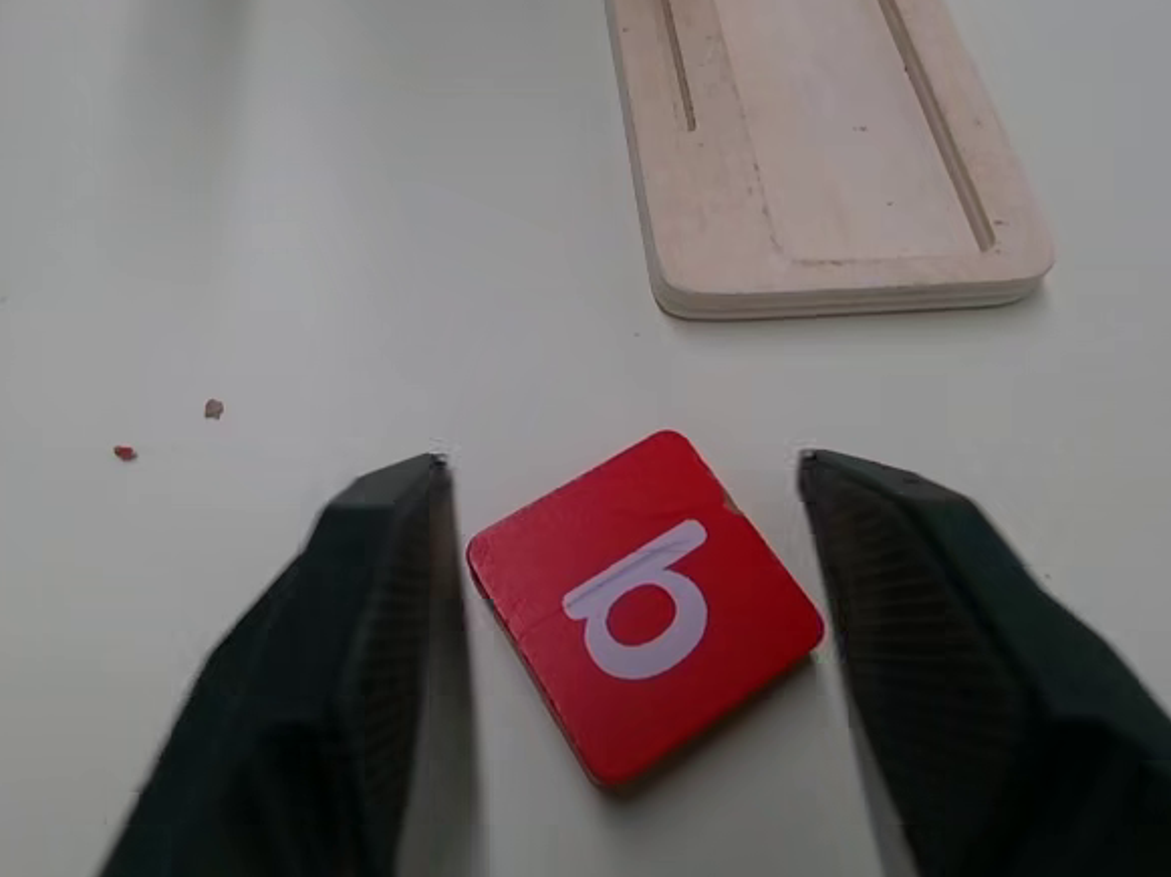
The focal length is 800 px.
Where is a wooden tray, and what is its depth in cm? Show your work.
Position in the image: (829, 168)
Endpoints: (628, 122), (990, 103)
Size in pixels = √((990 − 628)² + (122 − 103)²) = 362 px
True size ≈ 6.4 cm
Depth = focal length × true size / size in pixels = 800 × 6.4 / 362 = 14.1 cm
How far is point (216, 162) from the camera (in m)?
0.14
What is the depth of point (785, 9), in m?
0.15
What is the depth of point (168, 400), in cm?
11.7
